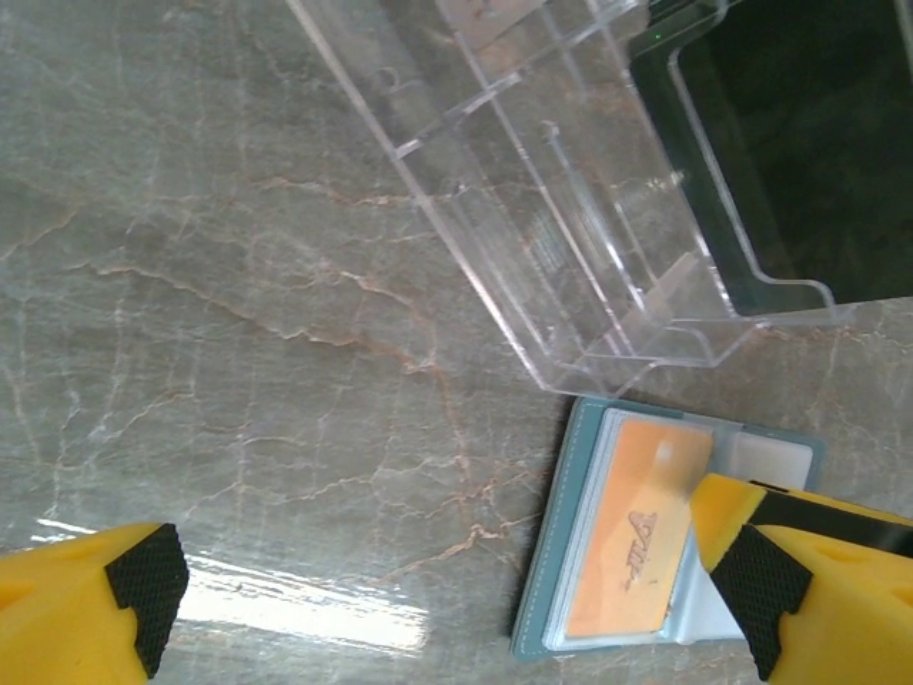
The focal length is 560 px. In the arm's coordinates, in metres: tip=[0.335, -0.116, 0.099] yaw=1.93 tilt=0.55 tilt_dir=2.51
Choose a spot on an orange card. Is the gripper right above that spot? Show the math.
Orange card: at (658, 467)
Spot straight below the gripper: (325, 417)
Gap right in the image ≈ 0.128 m
Gap up in the image ≈ -0.035 m
Image right, in the arm's axes = (cos(yaw), sin(yaw)) = (cos(1.93), sin(1.93)) = (-0.352, 0.936)
Image up, in the arm's axes = (-sin(yaw), cos(yaw)) = (-0.936, -0.352)
Move = gap right · image right + gap up · image up = 0.128 · (-0.352, 0.936) + (-0.035) · (-0.936, -0.352) = (-0.012, 0.132) m
Target = tip + move = (0.335, -0.116) + (-0.012, 0.132) = (0.323, 0.016) m
Distance to move = √((-0.012)² + 0.132²) = 0.133 m
Lined up (within 0.02 m)? 0.133 ≥ 0.02, so no
